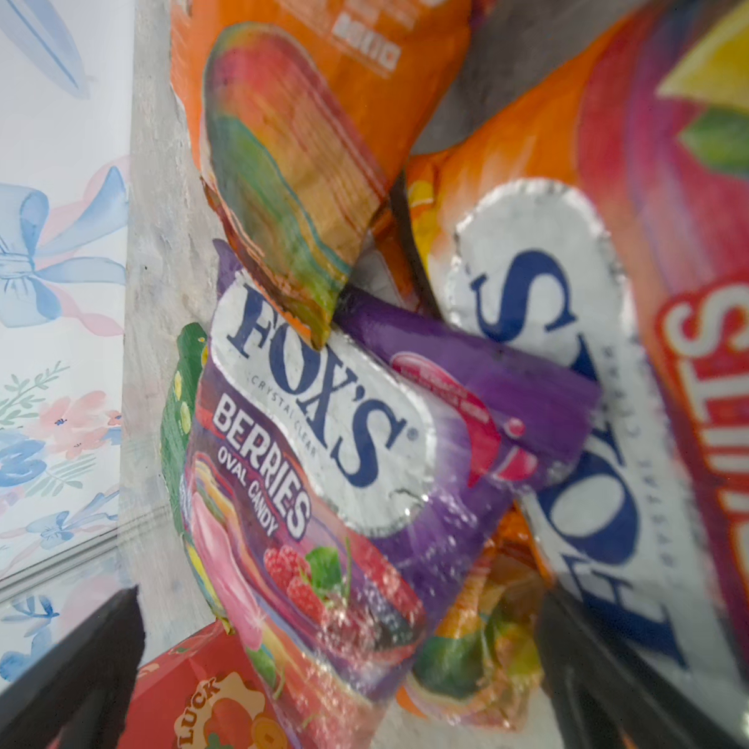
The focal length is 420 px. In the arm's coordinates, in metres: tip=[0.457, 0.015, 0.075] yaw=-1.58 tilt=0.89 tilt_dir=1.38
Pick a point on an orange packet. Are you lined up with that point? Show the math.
Orange packet: at (293, 163)
Where the gripper would land if it went straight down: (362, 595)
Error right in the picture: about -0.032 m
Error up in the picture: about 0.090 m
Picture right, in the arm's axes = (cos(yaw), sin(yaw)) = (cos(-1.58), sin(-1.58)) = (-0.009, -1.000)
Picture up, in the arm's axes = (-sin(yaw), cos(yaw)) = (1.000, -0.009)
Move = error right * picture right + error up * picture up = -0.032 * (-0.009, -1.000) + 0.090 * (1.000, -0.009) = (0.090, 0.031) m
Goal = tip + move = (0.457, 0.015) + (0.090, 0.031) = (0.547, 0.046) m
Distance to move = sqrt(0.090^2 + 0.031^2) = 0.095 m
Lined up (within 0.02 m)? 0.095 >= 0.02, so no
